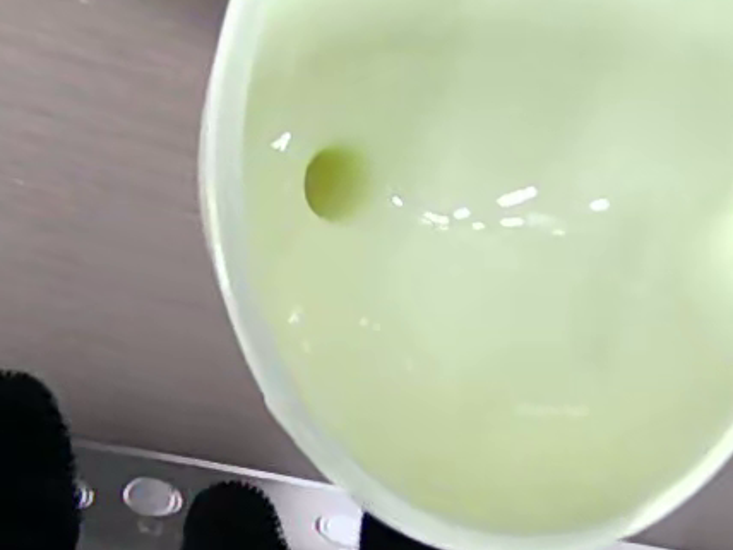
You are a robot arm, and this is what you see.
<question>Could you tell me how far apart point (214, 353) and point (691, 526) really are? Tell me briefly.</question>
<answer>Roughly 0.281 m in a straight line.</answer>
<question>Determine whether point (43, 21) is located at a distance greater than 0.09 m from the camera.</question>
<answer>yes</answer>
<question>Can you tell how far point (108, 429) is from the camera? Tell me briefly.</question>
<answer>Depth: 0.407 m.</answer>
